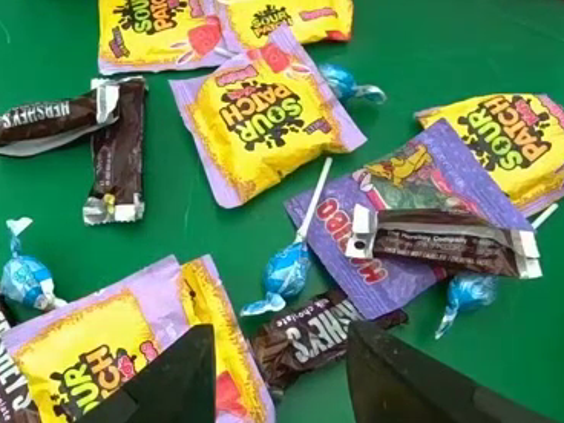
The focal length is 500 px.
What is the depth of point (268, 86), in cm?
25.1
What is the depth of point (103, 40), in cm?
28.4
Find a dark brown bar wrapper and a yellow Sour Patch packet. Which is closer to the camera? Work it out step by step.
Dark brown bar wrapper: pixel (301, 341), depth: about 20.1 cm
Yellow Sour Patch packet: pixel (267, 118), depth: about 24.3 cm
Comparison: 20.1 < 24.3
Closer to the camera: dark brown bar wrapper
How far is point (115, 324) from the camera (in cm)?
20.8
